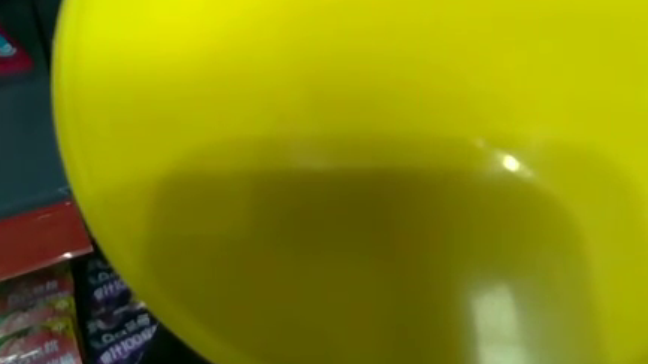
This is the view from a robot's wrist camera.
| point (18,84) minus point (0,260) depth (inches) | 4 |
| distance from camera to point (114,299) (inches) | 27 |
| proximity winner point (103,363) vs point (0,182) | point (0,182) |
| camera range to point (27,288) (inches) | 27 |
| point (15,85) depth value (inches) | 15 |
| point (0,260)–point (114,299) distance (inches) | 17 |
